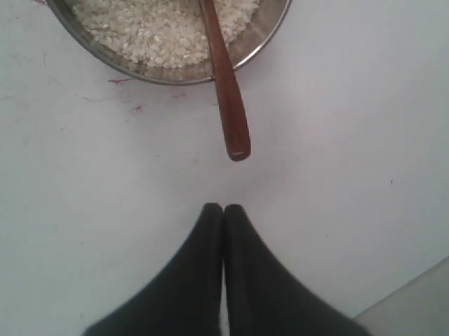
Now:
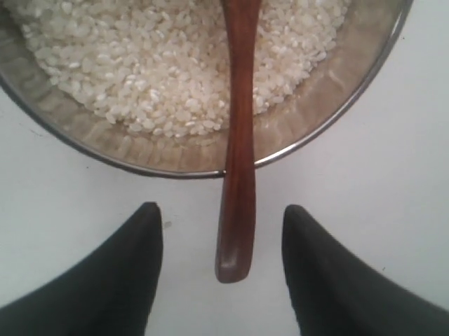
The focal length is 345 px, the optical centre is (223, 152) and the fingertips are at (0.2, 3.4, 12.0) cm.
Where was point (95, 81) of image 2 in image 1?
[120, 35]
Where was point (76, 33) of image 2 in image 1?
[102, 6]
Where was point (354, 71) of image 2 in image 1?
out of view
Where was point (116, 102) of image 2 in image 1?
[135, 47]
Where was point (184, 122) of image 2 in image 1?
[182, 55]
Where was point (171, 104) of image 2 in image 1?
[170, 44]
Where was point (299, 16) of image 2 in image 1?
out of view
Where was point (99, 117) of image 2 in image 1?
[127, 59]
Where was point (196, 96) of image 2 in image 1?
[185, 35]
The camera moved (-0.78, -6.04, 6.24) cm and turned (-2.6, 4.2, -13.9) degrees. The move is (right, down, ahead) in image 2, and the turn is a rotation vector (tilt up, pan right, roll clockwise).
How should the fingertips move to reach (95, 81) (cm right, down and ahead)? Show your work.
Same point in image 1: (120, 35)
Lens distortion: small
Corrected for the turn = (120, 35) rotated by (2.6, -4.2, 13.9) degrees = (125, -11)
Disparity in y = -11 - 81 = -92 px
Pixels from centre = -11 - 152 = -163 px
Depth = (focal length · move down - pixels from centre · move ahead) / disparity = (345 · (-6.04) - (-163) · 6.24) / (-92) = (-2083.8 - (-1017.12)) / (-92) = -1066.68 / (-92) = 11.6 cm
Right of the camera = (x - centre x) · depth / focal length = (95 - 223) · 11.6 / 345 = -4.3 cm
Down from the camera = (y - centre y) · depth / focal length = (81 - 152) · 11.6 / 345 = -2.4 cm
Offset = (right, down, depth) - fingertips = (-4.3, -2.4, 11.6) - (0.2, 3.4, 12.0) = (-4.5, -5.8, -0.4) cm
Between the fingers? no
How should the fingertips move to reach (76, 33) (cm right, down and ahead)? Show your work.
Same point in image 1: (102, 6)
Lens distortion: small
Corrected for the turn = (102, 6) rotated by (2.6, -4.2, 13.9) degrees = (113, -46)
Disparity in y = -46 - 33 = -79 px
Pixels from centre = -46 - 152 = -198 px
Depth = (focal length · move down - pixels from centre · move ahead) / disparity = (345 · (-6.04) - (-198) · 6.24) / (-79) = (-2083.8 - (-1235.52)) / (-79) = -848.28 / (-79) = 10.7 cm
Right of the camera = (x - centre x) · depth / focal length = (76 - 223) · 10.7 / 345 = -4.6 cm
Down from the camera = (y - centre y) · depth / focal length = (33 - 152) · 10.7 / 345 = -3.7 cm
Offset = (right, down, depth) - fingertips = (-4.6, -3.7, 10.7) - (0.2, 3.4, 12.0) = (-4.8, -7.1, -1.3) cm
Between the fingers? no
